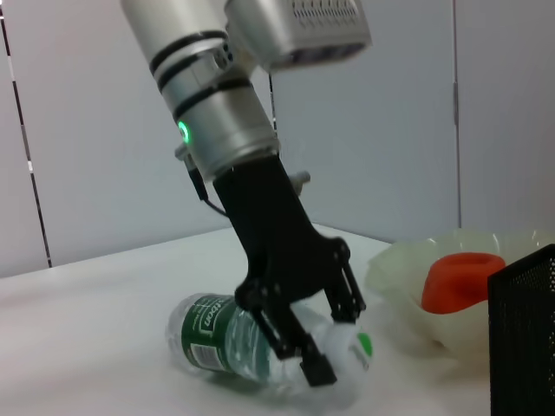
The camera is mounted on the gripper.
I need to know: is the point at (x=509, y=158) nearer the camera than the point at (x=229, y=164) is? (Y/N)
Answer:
N
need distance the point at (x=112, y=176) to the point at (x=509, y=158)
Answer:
It comes to 58 cm.
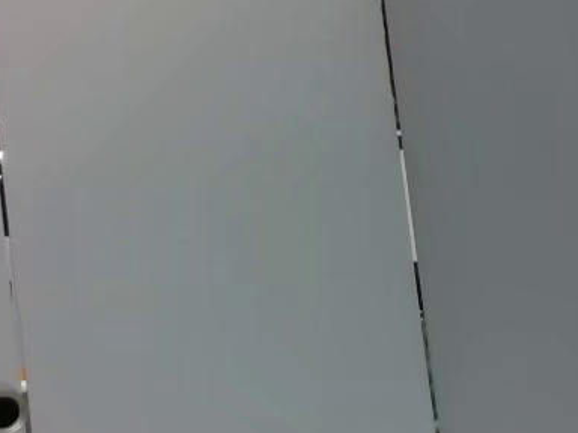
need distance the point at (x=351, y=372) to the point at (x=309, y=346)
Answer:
It comes to 5 cm.
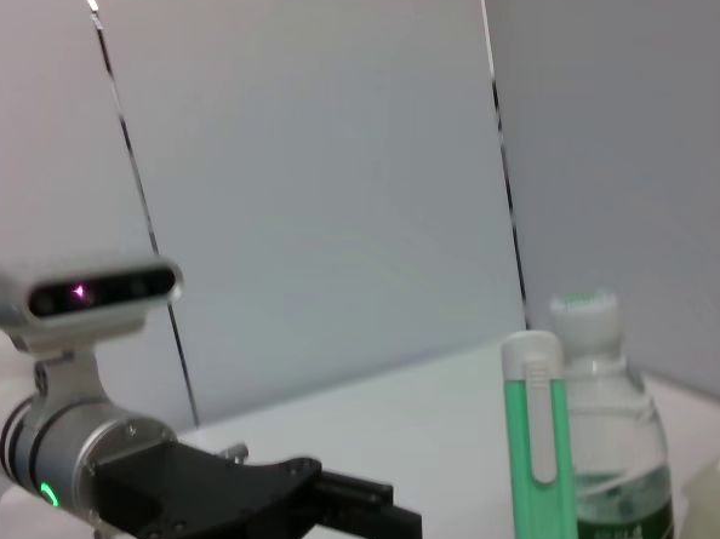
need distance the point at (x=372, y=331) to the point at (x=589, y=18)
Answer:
It comes to 40 cm.
